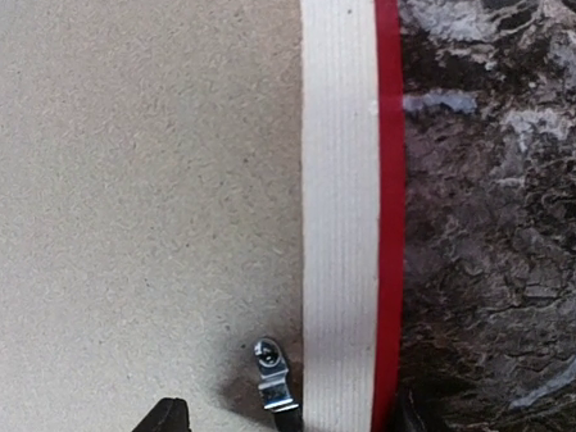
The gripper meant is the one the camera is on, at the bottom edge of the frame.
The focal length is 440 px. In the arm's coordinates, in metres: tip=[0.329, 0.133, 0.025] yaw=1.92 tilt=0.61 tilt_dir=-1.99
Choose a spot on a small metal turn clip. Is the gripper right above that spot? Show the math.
Small metal turn clip: pixel (276, 391)
Going straight down, the gripper lands at: (300, 409)
Offset right in the picture ~ -0.010 m
Offset up in the picture ~ 0.001 m
Picture right, in the arm's axes = (cos(yaw), sin(yaw)) = (cos(1.92), sin(1.92)) = (-0.342, 0.940)
Picture up, in the arm's axes = (-sin(yaw), cos(yaw)) = (-0.940, -0.342)
Move = offset right * picture right + offset up * picture up = -0.010 * (-0.342, 0.940) + 0.001 * (-0.940, -0.342) = (0.002, -0.010) m
Goal = tip + move = (0.329, 0.133) + (0.002, -0.010) = (0.331, 0.123) m
Length of the move = sqrt(0.002**2 + (-0.010)**2) = 0.010 m
Lined up (within 0.02 m)? 0.010 < 0.02, so yes
